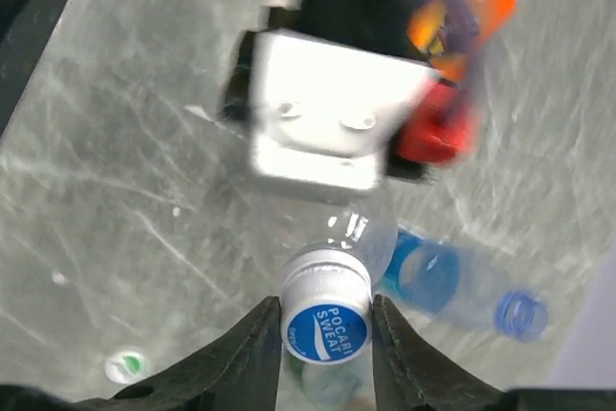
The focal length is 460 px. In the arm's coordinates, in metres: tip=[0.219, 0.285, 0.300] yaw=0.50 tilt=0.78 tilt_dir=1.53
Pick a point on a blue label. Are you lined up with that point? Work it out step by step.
Blue label: pixel (326, 334)
Where the gripper would land if lowered vertically: (188, 202)
Offset right in the image ≈ -0.017 m, ignoring height (the point only appears right of the landing spot because of the viewpoint)
Offset up in the image ≈ 0.008 m, ignoring height (the point only appears below the landing spot because of the viewpoint)
Image right, in the arm's axes = (cos(yaw), sin(yaw)) = (cos(0.50), sin(0.50)) = (0.878, 0.479)
Image up, in the arm's axes = (-sin(yaw), cos(yaw)) = (-0.479, 0.878)
Move = offset right × image right + offset up × image up = -0.017 × (0.878, 0.479) + 0.008 × (-0.479, 0.878) = (-0.019, -0.001) m
New position = tip + move = (0.219, 0.285) + (-0.019, -0.001) = (0.200, 0.284) m
Length of the move = √((-0.019)² + (-0.001)²) = 0.019 m
Lined up (within 0.02 m)? 0.019 < 0.02, so yes
